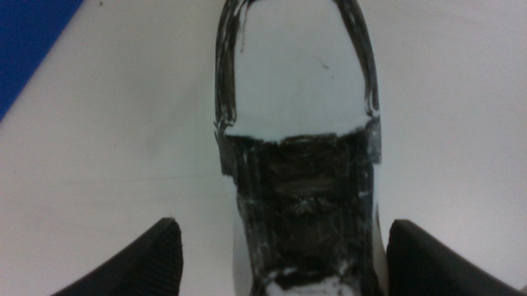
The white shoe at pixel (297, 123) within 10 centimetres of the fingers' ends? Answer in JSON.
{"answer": true}

